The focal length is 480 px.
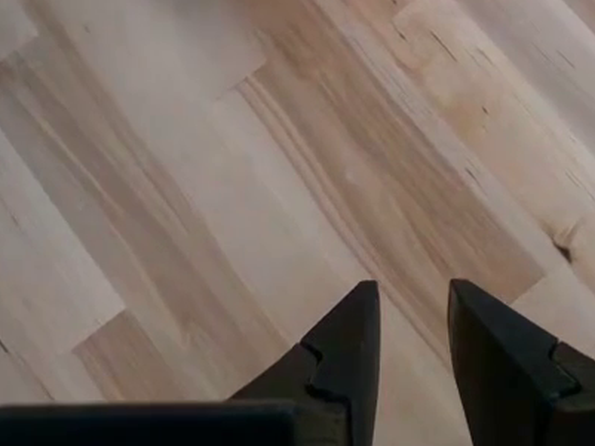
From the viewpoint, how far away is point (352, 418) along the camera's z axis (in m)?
0.065

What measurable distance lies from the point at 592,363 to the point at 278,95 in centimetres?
21.1

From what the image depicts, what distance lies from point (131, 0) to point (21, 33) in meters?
0.059

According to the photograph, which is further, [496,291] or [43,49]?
[43,49]

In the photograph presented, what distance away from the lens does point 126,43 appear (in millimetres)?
265

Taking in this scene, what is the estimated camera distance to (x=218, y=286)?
0.240 metres

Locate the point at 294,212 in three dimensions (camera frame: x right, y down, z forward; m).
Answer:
(0.000, -0.005, 0.239)

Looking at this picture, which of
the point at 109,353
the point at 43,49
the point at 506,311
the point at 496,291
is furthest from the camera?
the point at 43,49

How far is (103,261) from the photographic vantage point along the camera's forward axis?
0.251m

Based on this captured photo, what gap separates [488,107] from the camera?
23.0 centimetres

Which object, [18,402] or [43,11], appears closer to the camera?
[18,402]

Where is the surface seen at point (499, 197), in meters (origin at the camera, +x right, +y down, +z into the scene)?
(0.098, -0.012, 0.223)

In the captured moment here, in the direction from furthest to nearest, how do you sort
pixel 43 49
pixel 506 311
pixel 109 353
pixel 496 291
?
pixel 43 49
pixel 109 353
pixel 496 291
pixel 506 311

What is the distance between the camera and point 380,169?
23.5 cm

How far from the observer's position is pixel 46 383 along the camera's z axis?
0.248 meters

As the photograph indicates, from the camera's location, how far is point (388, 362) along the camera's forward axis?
222 millimetres

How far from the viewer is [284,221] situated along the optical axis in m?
0.239

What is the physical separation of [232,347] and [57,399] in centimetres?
8.5

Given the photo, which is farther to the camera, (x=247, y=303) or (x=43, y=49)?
(x=43, y=49)

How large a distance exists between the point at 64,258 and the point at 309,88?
0.146 meters

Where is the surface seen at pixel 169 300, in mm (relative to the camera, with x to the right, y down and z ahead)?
(-59, 37, 243)

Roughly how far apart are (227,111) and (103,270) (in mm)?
98

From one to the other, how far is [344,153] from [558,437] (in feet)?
0.638
